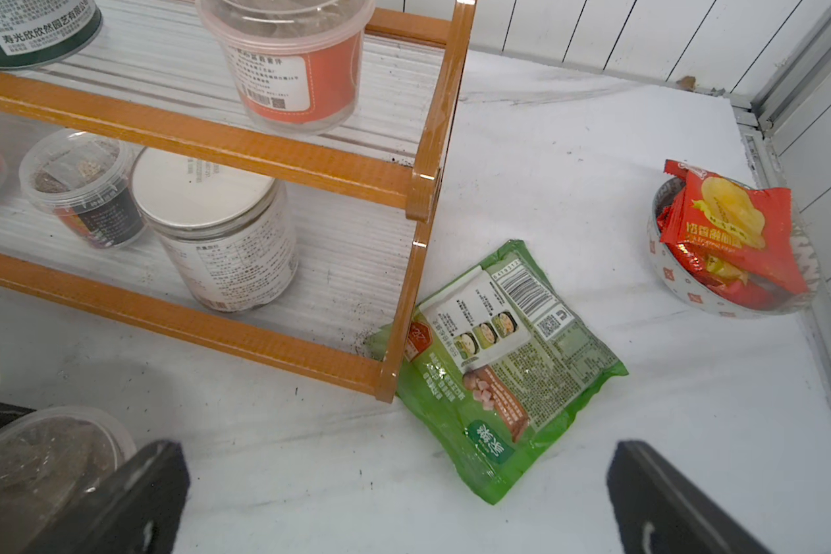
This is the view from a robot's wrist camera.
Question: Is the separation between the white-lidded jar at [214, 210] and the tool tip below 40 cm?
Options: No | Yes
Answer: Yes

